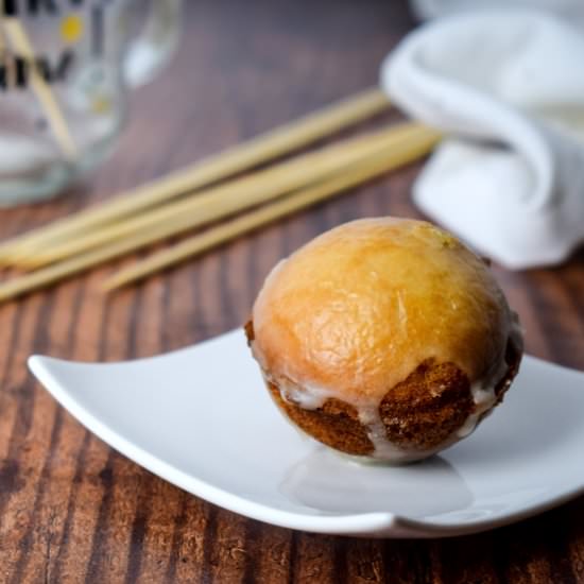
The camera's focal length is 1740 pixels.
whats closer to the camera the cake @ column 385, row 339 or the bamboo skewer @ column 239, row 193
cake

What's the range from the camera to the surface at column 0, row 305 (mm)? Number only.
460

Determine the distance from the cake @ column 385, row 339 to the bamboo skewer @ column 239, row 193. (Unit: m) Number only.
0.173

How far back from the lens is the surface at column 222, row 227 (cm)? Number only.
50.7

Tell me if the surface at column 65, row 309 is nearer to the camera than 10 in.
no

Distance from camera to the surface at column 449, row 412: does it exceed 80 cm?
no

